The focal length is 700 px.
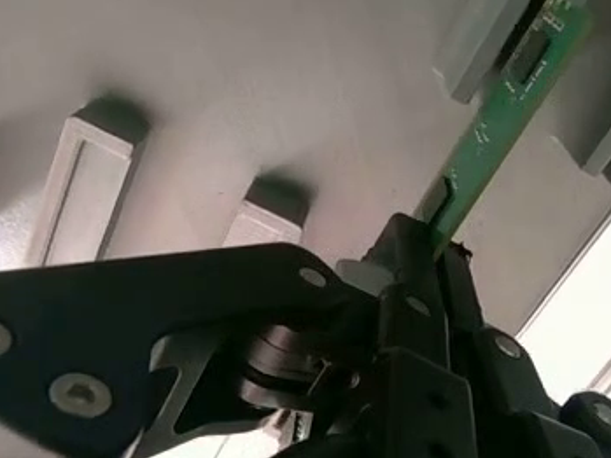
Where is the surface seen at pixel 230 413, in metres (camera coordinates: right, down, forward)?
(-0.012, 0.029, 0.108)

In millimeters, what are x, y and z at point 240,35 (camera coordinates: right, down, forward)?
(-15, -47, 178)

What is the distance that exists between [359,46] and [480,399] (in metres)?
0.098

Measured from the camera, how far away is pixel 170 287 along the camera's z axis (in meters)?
0.100

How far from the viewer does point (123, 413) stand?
0.076m

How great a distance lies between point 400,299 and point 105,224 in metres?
0.101

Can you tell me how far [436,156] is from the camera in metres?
0.184

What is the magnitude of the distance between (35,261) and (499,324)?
13.3cm

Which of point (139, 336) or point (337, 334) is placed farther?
point (337, 334)

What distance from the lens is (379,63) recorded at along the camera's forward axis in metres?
0.176

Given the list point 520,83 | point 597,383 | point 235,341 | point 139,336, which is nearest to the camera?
point 139,336

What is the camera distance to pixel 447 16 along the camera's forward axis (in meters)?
0.170

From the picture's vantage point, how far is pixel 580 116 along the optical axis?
0.565ft

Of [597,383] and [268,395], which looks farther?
[597,383]

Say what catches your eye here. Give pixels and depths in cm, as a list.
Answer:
- grey tray [252,42]: 17.8 cm
- slotted block [489,6]: 15.7 cm

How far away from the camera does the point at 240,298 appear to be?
0.344ft

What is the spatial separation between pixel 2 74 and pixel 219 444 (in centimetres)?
13.8

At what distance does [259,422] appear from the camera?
11.0 cm
